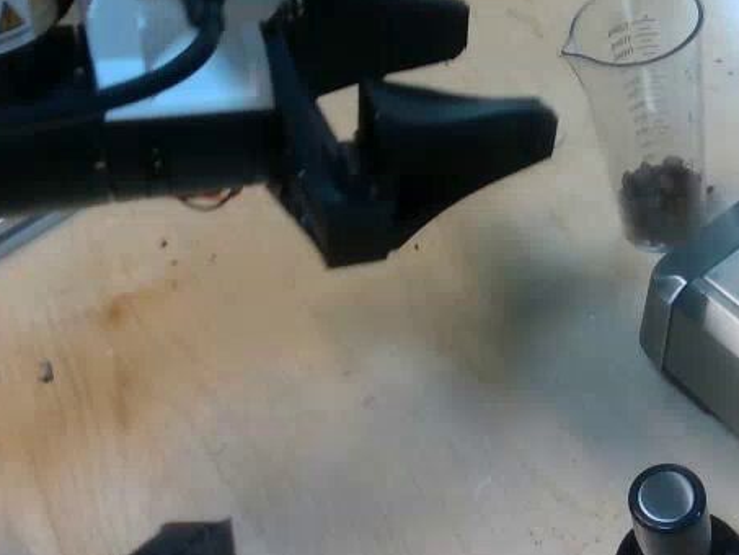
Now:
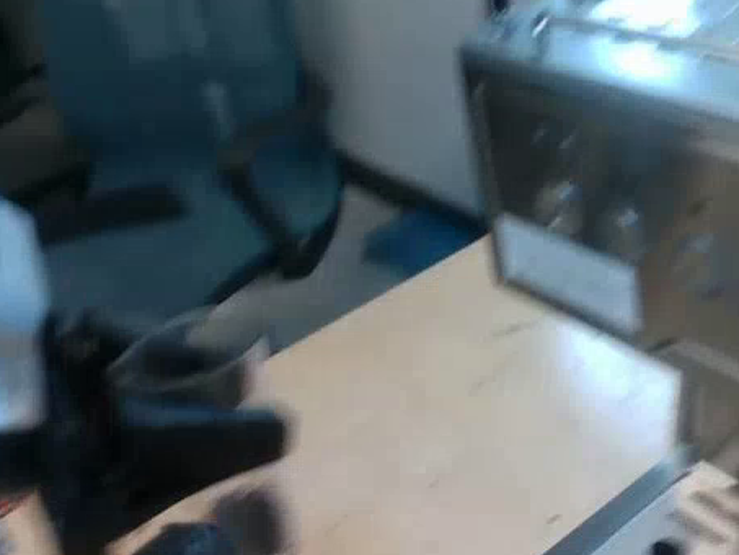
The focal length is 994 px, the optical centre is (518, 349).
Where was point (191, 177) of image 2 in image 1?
out of view
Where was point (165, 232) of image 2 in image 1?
out of view
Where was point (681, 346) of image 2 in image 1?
out of view
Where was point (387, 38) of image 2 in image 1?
out of view
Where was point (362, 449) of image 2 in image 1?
hidden
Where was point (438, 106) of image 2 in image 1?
out of view
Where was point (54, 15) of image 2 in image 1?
out of view
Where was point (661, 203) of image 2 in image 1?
out of view
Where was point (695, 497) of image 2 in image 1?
out of view
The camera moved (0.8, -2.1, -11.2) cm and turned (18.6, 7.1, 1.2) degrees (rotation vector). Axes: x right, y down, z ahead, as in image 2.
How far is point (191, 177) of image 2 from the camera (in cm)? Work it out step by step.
Match in image 1: out of view, so can't triangulate
Estimated depth ~ 168.3 cm
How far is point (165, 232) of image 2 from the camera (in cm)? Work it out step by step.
Match in image 1: out of view, so can't triangulate
Estimated depth ~ 156.6 cm
